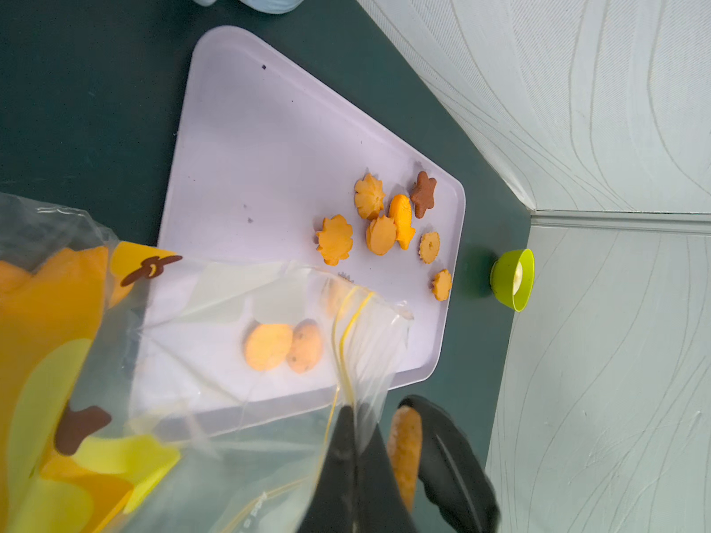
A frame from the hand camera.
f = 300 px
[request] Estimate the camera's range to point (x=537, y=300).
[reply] 72.8 cm
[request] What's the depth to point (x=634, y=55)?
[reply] 27.3 cm
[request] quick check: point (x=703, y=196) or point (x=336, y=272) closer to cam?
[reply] Point (x=336, y=272)
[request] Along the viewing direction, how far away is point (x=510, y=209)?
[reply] 61.1 cm
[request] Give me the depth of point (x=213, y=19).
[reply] 19.4 cm
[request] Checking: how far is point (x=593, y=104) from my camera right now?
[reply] 34.7 cm
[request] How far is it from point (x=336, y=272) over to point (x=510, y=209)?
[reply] 47.4 cm
